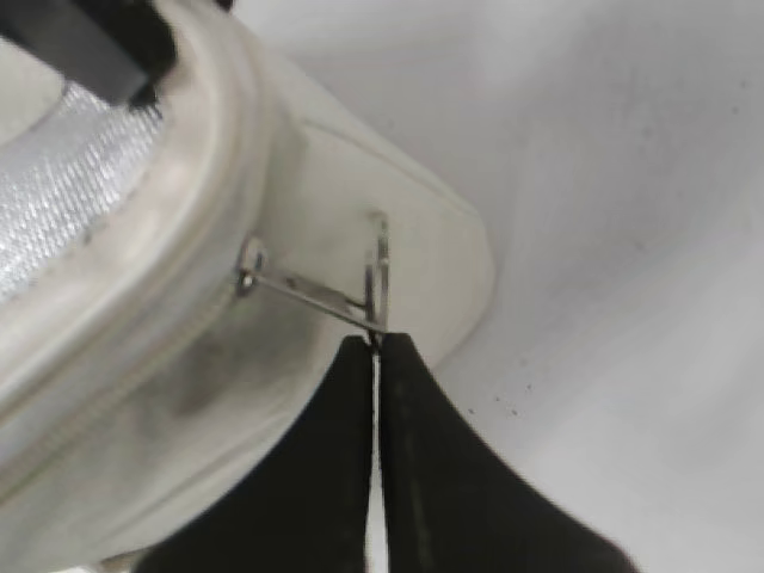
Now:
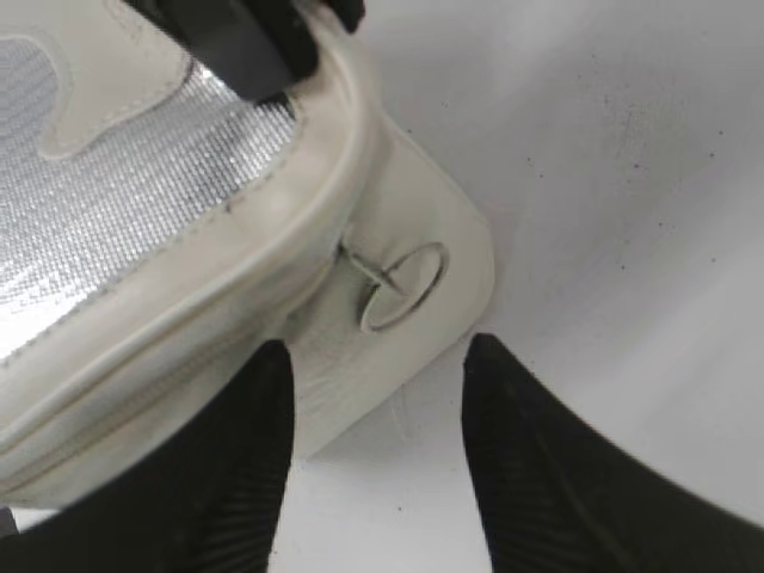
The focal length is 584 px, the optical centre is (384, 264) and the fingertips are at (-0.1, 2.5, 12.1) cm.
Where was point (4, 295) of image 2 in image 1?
out of view
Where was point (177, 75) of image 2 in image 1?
[55, 88]
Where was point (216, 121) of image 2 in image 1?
[89, 134]
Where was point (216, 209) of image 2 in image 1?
[77, 240]
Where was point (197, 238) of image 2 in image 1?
[54, 277]
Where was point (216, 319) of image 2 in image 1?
[70, 383]
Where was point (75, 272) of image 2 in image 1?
out of view
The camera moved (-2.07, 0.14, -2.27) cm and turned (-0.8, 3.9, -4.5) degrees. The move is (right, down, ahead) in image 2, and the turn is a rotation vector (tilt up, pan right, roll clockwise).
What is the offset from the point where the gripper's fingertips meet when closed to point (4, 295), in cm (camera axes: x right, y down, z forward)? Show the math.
Match in image 1: out of view, so can't triangulate
Depth by eye ≈ 11.8 cm
Right of the camera = (x − centre x) × depth ÷ focal length = (4 − 384) × 11.8 ÷ 584 = -7.7 cm
Down from the camera = (y − centre y) × depth ÷ focal length = (295 − 264) × 11.8 ÷ 584 = 0.6 cm
Offset = (right, down, depth) − fingertips = (-7.7, 0.6, 11.8) − (-0.1, 2.5, 12.1) = (-7.6, -1.9, -0.3) cm
If I closed now, would that point be between the fingertips? no
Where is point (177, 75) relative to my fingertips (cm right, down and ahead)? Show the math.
Match in image 1: (55, 88)
Lens distortion: small
Corrected for the turn = (55, 88) rotated by (0.8, -3.9, 4.5) degrees = (15, 43)
Parallax in x = 15 − 177 = -162 px
Pixels from centre = 15 − 384 = -369 px
Depth = (focal length × move right − pixels from centre × move ahead) ÷ parallax = (584 × (-2.07) − (-369) × (-2.27)) ÷ (-162) = (-1208.88 − 837.63) ÷ (-162) = -2046.51 ÷ (-162) = 12.6 cm
Right of the camera = (x − centre x) × depth ÷ focal length = (177 − 384) × 12.6 ÷ 584 = -4.5 cm
Down from the camera = (y − centre y) × depth ÷ focal length = (75 − 264) × 12.6 ÷ 584 = -4.1 cm
Offset = (right, down, depth) − fingertips = (-4.5, -4.1, 12.6) − (-0.1, 2.5, 12.1) = (-4.4, -6.6, 0.5) cm
If I closed now, would that point be between the fingertips? no
